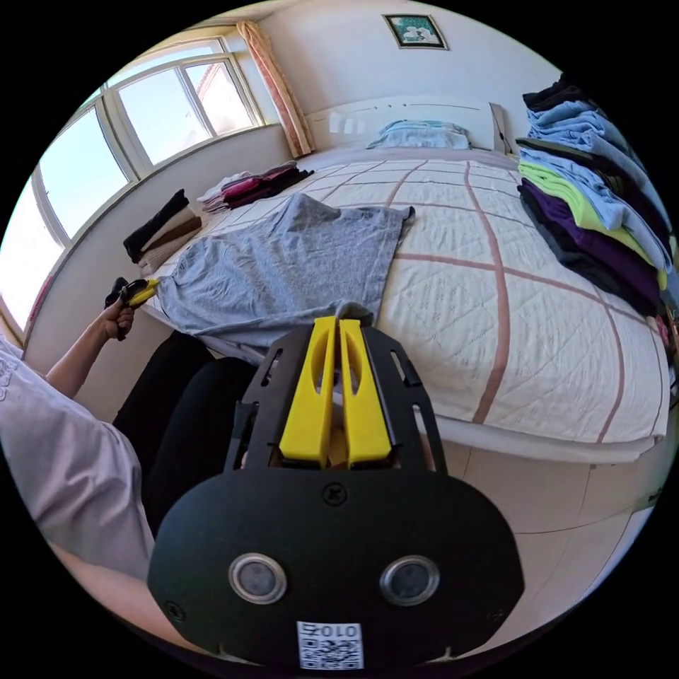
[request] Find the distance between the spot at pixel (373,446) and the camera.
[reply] 62 millimeters.
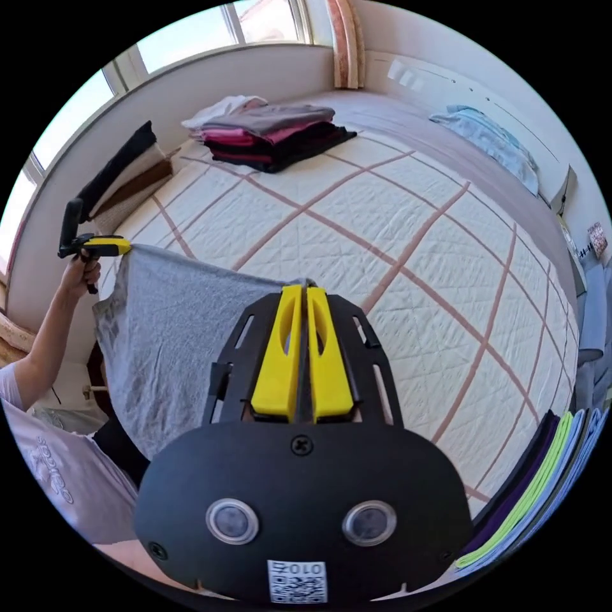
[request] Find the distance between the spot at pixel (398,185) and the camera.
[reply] 281 millimeters.
